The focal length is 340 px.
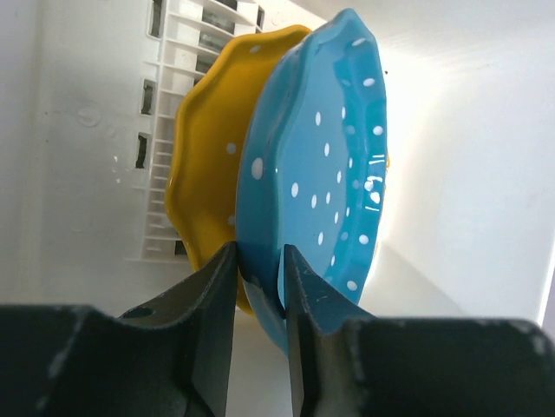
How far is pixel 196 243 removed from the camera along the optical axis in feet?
0.653

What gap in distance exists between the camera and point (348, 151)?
248 millimetres

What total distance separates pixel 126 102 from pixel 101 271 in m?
0.099

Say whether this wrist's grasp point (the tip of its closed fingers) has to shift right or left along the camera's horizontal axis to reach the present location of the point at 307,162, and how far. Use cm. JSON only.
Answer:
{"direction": "right", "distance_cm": 2.3}

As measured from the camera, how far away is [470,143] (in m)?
0.298

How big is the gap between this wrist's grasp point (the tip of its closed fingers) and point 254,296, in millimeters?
20

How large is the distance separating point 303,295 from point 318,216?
0.126 m

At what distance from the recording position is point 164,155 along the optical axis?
20.8cm

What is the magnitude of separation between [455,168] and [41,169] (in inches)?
12.43

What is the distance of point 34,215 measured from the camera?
176mm

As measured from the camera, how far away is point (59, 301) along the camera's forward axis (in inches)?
7.46

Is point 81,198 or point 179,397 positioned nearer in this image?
point 179,397

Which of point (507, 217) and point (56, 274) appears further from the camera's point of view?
point (507, 217)

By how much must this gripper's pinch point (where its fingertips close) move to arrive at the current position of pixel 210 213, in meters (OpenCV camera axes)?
(-0.034, -0.016, 0.057)

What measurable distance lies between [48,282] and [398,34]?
0.314 metres

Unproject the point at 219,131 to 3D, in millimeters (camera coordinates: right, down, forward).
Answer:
(-34, -47, 203)

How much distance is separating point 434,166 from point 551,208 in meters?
0.099

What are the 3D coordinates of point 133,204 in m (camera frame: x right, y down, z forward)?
(-0.086, -0.004, 0.203)

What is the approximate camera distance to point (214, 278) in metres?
0.100

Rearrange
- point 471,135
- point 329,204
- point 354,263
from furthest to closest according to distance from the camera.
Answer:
1. point 471,135
2. point 354,263
3. point 329,204

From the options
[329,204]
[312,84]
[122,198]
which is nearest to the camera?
[312,84]

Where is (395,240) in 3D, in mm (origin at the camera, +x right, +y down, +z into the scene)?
(123, 30, 350)

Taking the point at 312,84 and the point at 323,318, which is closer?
the point at 323,318

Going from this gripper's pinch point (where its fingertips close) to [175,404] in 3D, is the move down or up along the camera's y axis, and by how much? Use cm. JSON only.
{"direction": "down", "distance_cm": 2.1}

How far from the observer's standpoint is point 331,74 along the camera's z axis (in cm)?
19.5

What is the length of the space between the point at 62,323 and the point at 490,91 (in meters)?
0.340

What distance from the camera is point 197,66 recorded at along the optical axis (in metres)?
0.212
